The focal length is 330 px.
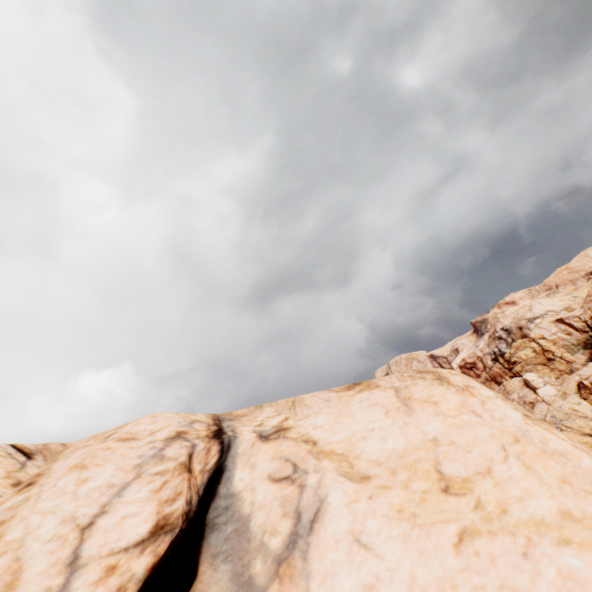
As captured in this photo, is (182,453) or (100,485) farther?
(182,453)

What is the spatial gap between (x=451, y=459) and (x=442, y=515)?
114 centimetres

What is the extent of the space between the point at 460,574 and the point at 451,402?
3947 mm

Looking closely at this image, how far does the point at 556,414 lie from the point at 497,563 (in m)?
39.5

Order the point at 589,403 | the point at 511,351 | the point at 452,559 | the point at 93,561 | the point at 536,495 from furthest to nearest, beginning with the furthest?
the point at 511,351, the point at 589,403, the point at 536,495, the point at 452,559, the point at 93,561

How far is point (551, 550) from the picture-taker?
448 cm

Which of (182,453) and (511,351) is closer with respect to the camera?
(182,453)

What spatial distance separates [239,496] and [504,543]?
4010mm

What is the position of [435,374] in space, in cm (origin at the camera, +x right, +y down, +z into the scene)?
(394, 223, 916)

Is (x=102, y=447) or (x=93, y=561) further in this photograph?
(x=102, y=447)

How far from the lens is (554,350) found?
1672 inches

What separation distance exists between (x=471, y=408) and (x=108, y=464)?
7.28m

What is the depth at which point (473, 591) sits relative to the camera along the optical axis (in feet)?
13.5

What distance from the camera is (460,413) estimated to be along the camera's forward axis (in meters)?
7.34

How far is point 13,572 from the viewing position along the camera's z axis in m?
3.50

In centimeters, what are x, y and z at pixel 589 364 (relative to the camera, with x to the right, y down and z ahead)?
(3442, 811, 3768)

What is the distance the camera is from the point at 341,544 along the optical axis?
4755 millimetres

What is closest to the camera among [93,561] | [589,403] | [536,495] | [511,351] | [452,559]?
[93,561]

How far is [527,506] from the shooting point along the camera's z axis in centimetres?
503

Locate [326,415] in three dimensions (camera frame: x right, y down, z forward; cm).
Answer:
(69, 265, 730)

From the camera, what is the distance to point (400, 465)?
5846 millimetres

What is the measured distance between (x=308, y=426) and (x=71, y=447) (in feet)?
14.6

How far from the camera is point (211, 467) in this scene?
18.6 feet
